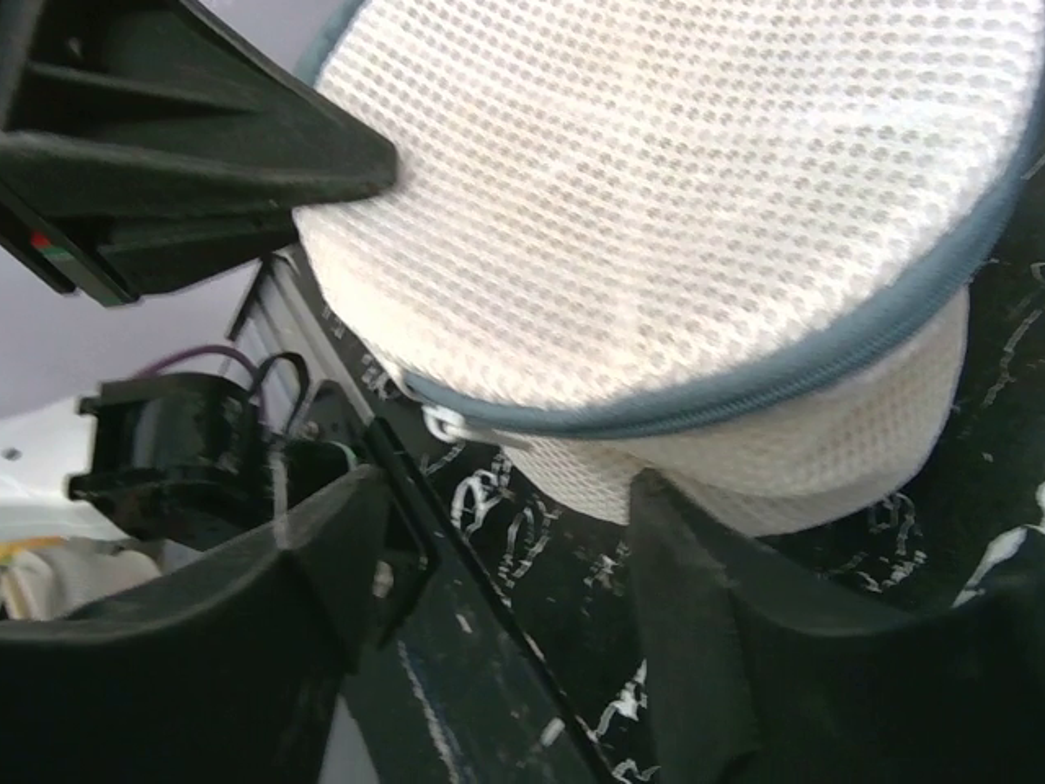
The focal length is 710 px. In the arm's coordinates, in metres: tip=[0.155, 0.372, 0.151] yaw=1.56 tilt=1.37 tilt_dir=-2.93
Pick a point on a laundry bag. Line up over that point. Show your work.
Laundry bag: at (660, 262)
Where the gripper would land: (807, 556)
Error right in the picture ≈ 0.045 m (measured in the arm's xy plane; from this camera angle, the point appears left of the landing spot)
Error up in the picture ≈ 0.033 m
Picture right, in the arm's axes = (cos(yaw), sin(yaw)) = (cos(1.56), sin(1.56)) = (0.011, 1.000)
Picture up, in the arm's axes = (-sin(yaw), cos(yaw)) = (-1.000, 0.011)
Move = error right * picture right + error up * picture up = 0.045 * (0.011, 1.000) + 0.033 * (-1.000, 0.011) = (-0.033, 0.045) m
Goal = tip + move = (0.155, 0.372) + (-0.033, 0.045) = (0.122, 0.417) m
Distance to move = sqrt((-0.033)^2 + 0.045^2) = 0.056 m
Lined up already (within 0.02 m)? 0.056 >= 0.02, so no
